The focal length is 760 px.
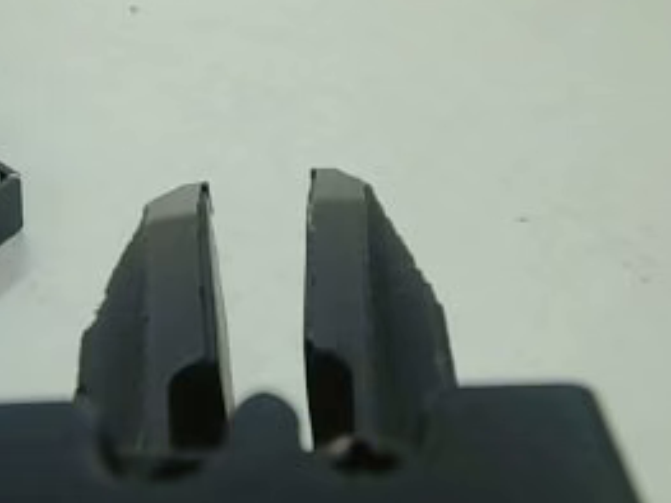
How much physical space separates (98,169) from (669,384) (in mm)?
197

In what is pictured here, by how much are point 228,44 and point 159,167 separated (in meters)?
0.089

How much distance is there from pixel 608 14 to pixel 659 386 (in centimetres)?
26.2

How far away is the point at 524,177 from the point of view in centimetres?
30.5

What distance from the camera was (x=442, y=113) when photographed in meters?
0.322

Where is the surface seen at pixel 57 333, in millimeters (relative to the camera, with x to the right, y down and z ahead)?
(-75, 22, 201)

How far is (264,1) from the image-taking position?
351 millimetres

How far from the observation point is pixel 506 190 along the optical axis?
0.297 meters

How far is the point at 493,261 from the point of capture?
26.6 centimetres

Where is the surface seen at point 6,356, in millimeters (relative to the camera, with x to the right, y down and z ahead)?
(-86, 27, 193)

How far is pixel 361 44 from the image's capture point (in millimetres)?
346

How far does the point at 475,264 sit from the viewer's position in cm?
26.3

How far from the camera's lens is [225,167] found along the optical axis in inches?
10.41

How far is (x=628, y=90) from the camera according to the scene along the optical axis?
37.7 cm

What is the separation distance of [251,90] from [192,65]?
27 millimetres

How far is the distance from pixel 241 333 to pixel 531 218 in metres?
0.128

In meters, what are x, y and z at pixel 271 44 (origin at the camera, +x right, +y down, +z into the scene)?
(-0.028, -0.091, 0.328)
